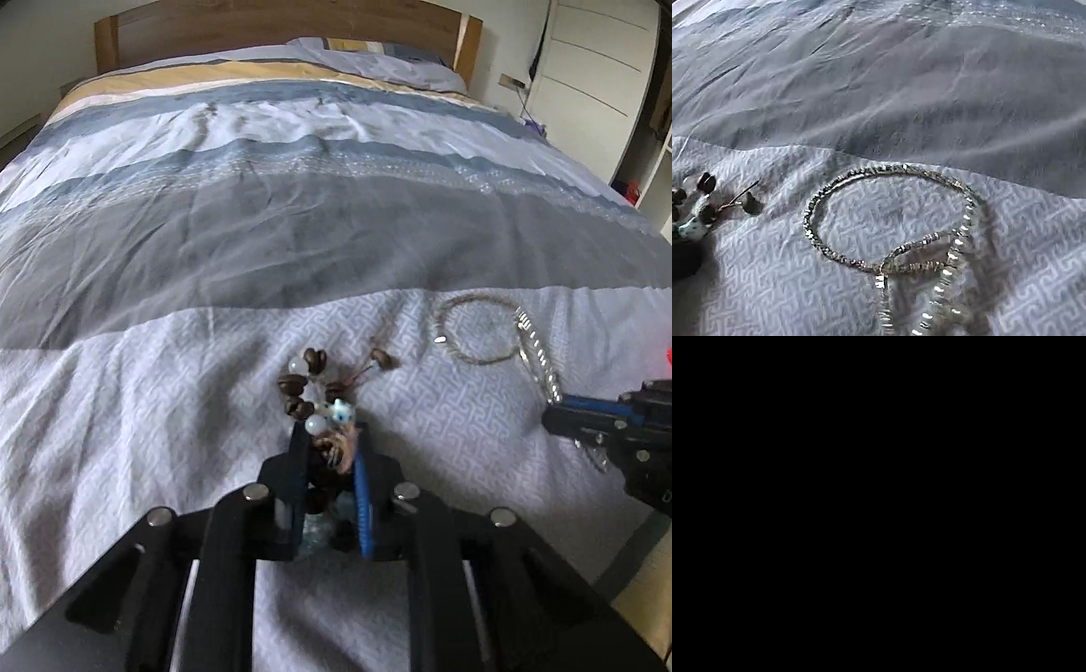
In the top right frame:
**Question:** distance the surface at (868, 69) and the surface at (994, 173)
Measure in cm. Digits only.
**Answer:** 11.6

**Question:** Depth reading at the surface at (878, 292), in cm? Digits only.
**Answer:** 12.0

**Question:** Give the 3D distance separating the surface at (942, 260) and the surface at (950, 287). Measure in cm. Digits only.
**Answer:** 1.1

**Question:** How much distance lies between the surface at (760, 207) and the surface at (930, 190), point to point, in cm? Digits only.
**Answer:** 7.4

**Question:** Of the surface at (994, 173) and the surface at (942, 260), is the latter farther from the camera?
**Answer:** no

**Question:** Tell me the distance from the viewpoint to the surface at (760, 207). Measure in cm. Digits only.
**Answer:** 16.0

